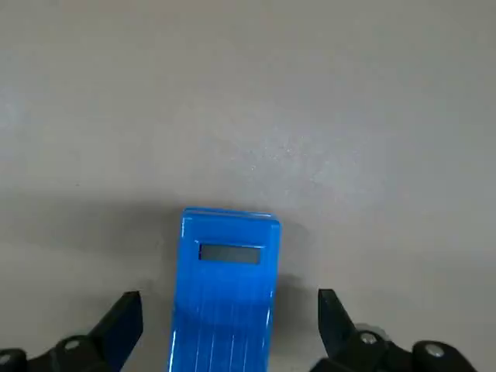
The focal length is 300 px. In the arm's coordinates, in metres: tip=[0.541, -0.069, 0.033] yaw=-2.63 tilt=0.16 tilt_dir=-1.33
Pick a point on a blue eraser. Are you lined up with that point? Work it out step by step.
Blue eraser: pixel (225, 287)
Going straight down, the gripper lands at: (232, 292)
Gap right in the picture ≈ -0.003 m
Gap up in the picture ≈ 0.004 m
Picture right, in the arm's axes = (cos(yaw), sin(yaw)) = (cos(-2.63), sin(-2.63)) = (-0.872, -0.490)
Picture up, in the arm's axes = (-sin(yaw), cos(yaw)) = (0.490, -0.872)
Move = gap right × picture right + gap up × picture up = -0.003 × (-0.872, -0.490) + 0.004 × (0.490, -0.872) = (0.005, -0.002) m
New position = tip + move = (0.541, -0.069) + (0.005, -0.002) = (0.546, -0.071) m
Length of the move = √(0.005² + (-0.002)²) = 0.005 m
Lined up (within 0.02 m)? 0.005 < 0.02, so yes
